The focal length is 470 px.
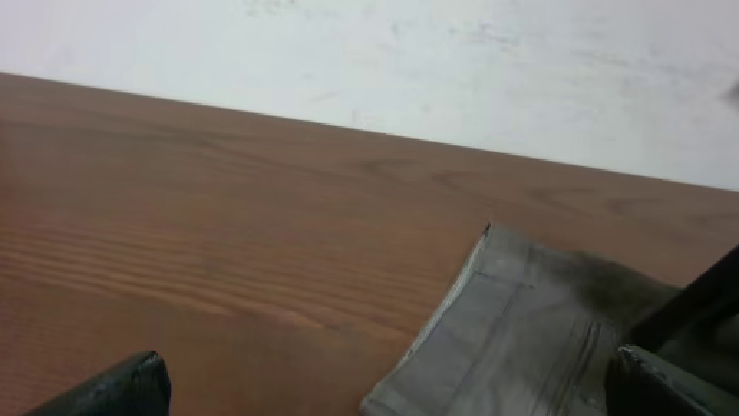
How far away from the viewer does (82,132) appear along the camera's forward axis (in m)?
0.516

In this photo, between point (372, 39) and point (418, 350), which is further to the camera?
point (372, 39)

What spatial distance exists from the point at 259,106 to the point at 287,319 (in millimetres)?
365

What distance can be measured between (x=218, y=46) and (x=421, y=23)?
0.248 m

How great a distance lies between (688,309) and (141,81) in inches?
25.21

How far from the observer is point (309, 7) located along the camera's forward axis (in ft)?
1.787

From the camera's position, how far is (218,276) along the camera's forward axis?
0.354 m

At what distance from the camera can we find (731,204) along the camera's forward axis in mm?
577

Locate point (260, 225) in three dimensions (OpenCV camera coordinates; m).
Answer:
(-0.096, 0.016, 0.415)

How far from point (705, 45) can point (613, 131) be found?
5.30 inches

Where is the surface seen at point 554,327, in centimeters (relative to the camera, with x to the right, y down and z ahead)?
(14.1, 9.1, 34.8)

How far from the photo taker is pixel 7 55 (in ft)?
2.000

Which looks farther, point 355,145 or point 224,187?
point 355,145

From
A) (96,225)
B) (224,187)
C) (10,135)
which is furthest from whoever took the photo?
(10,135)

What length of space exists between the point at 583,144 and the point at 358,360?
0.450 m

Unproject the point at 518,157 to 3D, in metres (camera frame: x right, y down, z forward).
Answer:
(0.198, -0.068, 0.611)

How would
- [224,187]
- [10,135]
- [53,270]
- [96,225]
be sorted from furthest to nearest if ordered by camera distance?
[10,135] > [224,187] > [96,225] > [53,270]

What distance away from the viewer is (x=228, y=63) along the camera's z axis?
0.588m

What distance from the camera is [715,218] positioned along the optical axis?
1.759ft

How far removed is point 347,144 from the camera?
0.577m

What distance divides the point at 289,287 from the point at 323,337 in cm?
5.6

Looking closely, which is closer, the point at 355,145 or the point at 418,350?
the point at 418,350

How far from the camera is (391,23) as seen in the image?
54.5 centimetres
